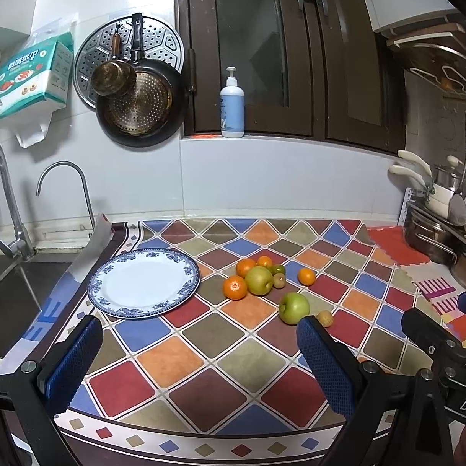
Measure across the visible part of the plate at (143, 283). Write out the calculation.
Actual size ~ 21.7 cm
Opposite edges: (88, 296), (199, 270)
Size in the image = sqrt((199 - 88)**2 + (296 - 270)**2) = 114 px
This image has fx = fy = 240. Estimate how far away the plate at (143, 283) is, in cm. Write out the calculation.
Depth = focal length * actual size / size in the image = 240 * 21.7 / 114 = 45.7 cm
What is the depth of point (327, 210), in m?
0.604
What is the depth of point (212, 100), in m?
0.533
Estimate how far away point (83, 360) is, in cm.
8.4
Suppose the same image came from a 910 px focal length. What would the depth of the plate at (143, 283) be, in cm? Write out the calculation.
Depth = focal length * actual size / size in the image = 910 * 21.7 / 114 = 173.2 cm
